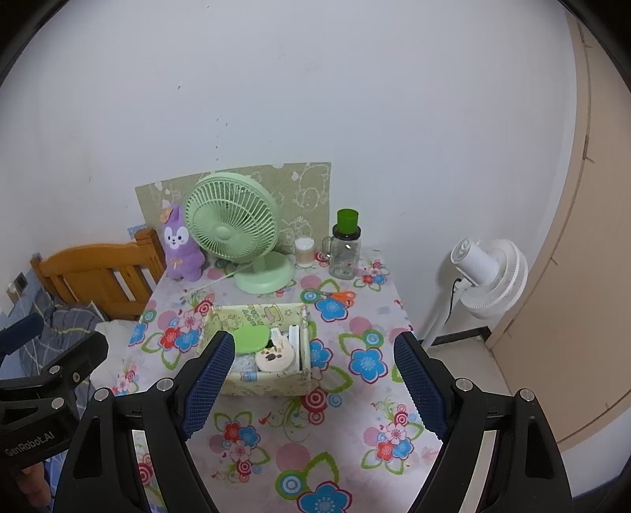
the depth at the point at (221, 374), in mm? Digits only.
93

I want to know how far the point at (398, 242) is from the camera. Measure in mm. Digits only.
781

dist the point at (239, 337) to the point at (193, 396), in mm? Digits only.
418

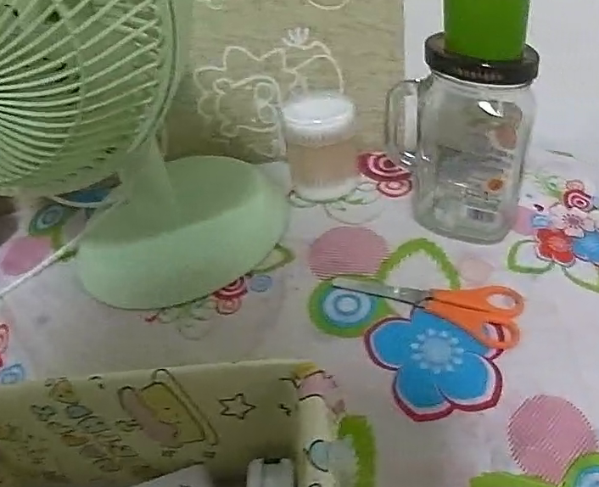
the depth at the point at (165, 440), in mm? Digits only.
208

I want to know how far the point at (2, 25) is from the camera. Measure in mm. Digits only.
180

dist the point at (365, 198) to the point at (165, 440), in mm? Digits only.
271

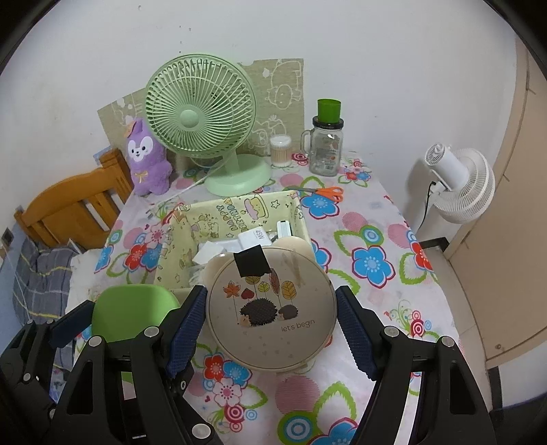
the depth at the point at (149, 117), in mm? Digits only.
307

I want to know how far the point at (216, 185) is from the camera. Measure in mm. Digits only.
488

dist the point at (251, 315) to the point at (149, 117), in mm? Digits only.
402

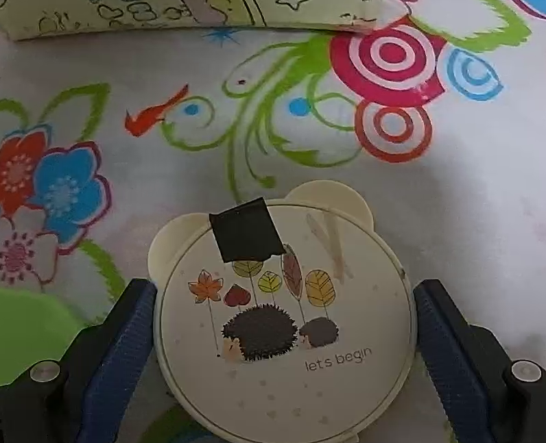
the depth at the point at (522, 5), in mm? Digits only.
173

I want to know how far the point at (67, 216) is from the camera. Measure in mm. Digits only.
145

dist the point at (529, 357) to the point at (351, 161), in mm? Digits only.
92

